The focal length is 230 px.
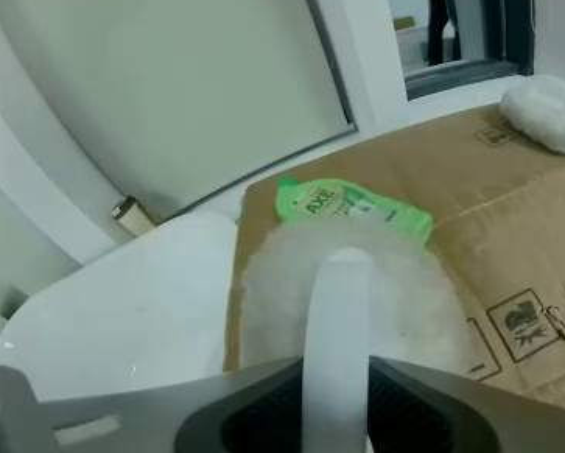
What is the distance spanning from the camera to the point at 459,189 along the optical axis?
0.24 m

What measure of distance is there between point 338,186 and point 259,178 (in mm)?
516

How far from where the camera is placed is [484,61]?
2.303 feet

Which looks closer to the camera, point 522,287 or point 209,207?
point 522,287

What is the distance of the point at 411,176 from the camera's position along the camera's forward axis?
296 mm

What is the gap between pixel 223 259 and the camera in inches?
22.48

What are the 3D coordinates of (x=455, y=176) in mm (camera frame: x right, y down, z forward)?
(225, -73, 257)

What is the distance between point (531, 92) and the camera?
21.2 centimetres

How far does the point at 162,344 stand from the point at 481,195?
790 millimetres

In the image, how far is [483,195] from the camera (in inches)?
8.52

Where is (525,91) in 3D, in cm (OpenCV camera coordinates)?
(36.5, -23.7, 22.4)

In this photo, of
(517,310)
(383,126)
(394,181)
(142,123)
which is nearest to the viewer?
(517,310)

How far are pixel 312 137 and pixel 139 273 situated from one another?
64.9cm

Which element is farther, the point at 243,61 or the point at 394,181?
the point at 243,61

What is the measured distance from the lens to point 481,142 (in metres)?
0.27

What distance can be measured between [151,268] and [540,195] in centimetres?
83.3

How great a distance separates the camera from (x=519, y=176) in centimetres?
20.3

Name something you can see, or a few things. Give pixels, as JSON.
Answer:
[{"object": "tub", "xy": [112, 310]}, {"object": "handle", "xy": [335, 323]}]
